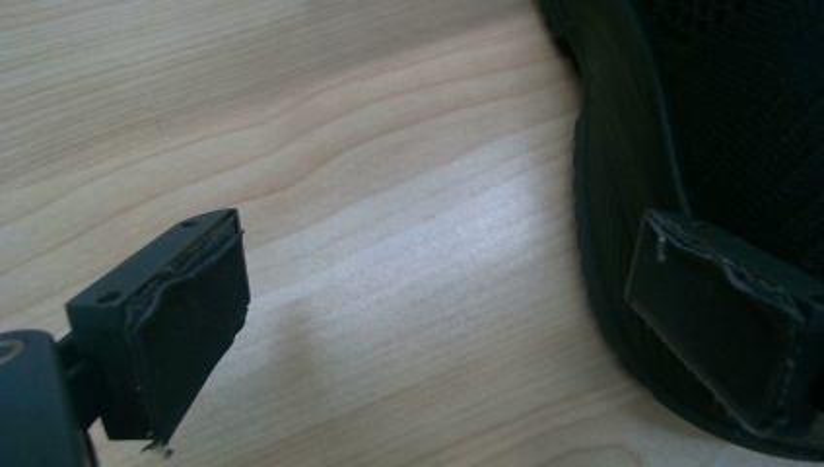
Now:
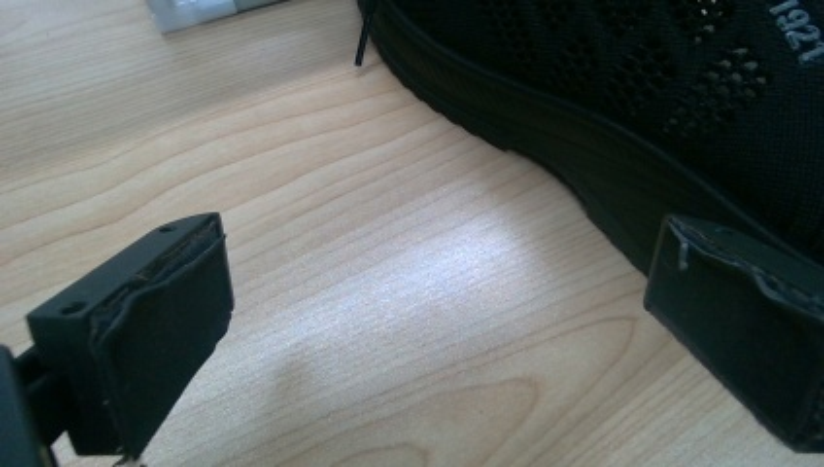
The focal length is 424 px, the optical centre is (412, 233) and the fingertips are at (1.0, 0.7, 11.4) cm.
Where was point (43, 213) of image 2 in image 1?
[213, 174]
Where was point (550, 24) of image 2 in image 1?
out of view
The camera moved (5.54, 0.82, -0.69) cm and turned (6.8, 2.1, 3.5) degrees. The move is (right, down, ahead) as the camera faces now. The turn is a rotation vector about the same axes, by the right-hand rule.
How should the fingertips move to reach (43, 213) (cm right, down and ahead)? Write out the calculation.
Match in image 1: (213, 174)
Lens distortion: small
Corrected for the turn = (213, 174) rotated by (-6.8, -2.1, -3.5) degrees = (194, 237)
Shift in x = 194 − 43 = 151 px
Pixels from centre = 194 − 412 = -218 px
Depth = (focal length × move right − pixels from centre × move ahead) / shift = (424 × 5.54 − (-218) × (-0.69)) / 151 = (2348.96 − 150.42) / 151 = 2198.54 / 151 = 14.6 cm
Right of the camera ≈ -12.9 cm
Down from the camera ≈ -0.7 cm
Offset = (right, down, depth) − fingertips = (-12.9, -0.7, 14.6) − (1.0, 0.7, 11.4) = (-13.9, -1.4, 3.2) cm
Between the fingers? no
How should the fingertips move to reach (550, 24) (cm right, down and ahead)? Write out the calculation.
Match in image 1: out of view, so can't triangulate
Depth ≈ 12.7 cm
Right of the camera = (x − centre x) × depth / focal length = (550 − 412) × 12.7 / 424 = 4.1 cm
Down from the camera = (y − centre y) × depth / focal length = (24 − 233) × 12.7 / 424 = -6.3 cm
Offset = (right, down, depth) − fingertips = (4.1, -6.3, 12.7) − (1.0, 0.7, 11.4) = (3.1, -7.0, 1.3) cm
Between the fingers? no
